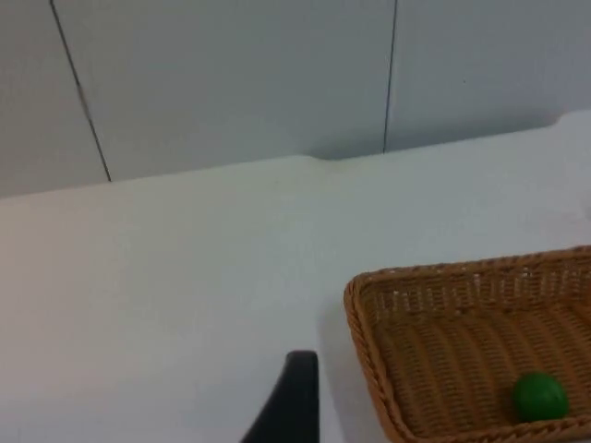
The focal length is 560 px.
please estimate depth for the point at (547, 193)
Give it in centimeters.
75.6 centimeters

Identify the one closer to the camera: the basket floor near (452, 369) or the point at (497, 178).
the basket floor near (452, 369)

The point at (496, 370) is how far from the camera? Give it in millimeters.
531 millimeters

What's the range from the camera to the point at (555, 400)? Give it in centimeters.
46.7 centimeters

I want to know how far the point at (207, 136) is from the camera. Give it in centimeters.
80.8 centimeters

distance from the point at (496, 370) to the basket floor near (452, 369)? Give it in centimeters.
4.0 centimeters

